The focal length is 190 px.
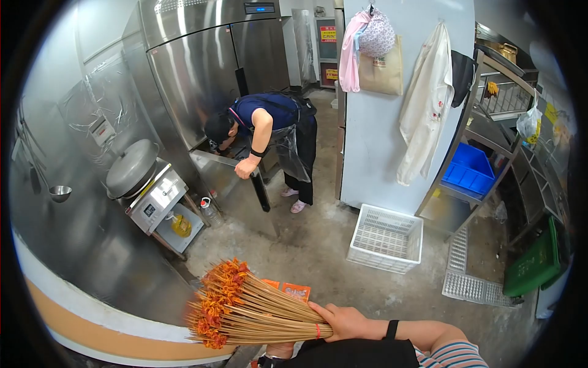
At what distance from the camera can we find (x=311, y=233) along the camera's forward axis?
1633 millimetres

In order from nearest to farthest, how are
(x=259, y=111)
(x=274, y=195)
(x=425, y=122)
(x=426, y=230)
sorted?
(x=425, y=122) → (x=259, y=111) → (x=426, y=230) → (x=274, y=195)

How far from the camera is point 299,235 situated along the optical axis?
1.633 metres

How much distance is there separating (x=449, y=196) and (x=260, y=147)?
1507 millimetres

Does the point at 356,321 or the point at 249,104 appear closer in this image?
the point at 356,321

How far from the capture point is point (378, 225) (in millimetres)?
1456

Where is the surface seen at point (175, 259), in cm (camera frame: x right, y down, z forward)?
(-111.2, 71.0, 137.8)

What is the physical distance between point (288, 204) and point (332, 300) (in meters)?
0.962

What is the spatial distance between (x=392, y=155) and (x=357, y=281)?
0.944 m

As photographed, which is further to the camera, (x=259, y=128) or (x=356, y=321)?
(x=259, y=128)

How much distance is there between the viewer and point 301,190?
1.697 m

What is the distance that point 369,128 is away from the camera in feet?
3.293

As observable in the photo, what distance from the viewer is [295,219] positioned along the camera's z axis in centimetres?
176.0

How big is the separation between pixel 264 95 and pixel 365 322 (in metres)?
1.150

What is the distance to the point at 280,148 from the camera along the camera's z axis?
1.563m

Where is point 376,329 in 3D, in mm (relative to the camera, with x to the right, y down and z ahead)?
(183, 332, 299)

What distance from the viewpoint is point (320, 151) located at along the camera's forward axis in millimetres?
5736

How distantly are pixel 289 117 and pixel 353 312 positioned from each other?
3.427ft

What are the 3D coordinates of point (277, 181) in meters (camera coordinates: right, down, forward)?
(-0.164, -0.010, 1.702)

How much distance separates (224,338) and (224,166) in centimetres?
151.4

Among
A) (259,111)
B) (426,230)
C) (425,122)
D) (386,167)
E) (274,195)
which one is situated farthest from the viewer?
(274,195)

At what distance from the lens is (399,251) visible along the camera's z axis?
1.326 metres

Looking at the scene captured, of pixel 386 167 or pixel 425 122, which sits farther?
pixel 386 167
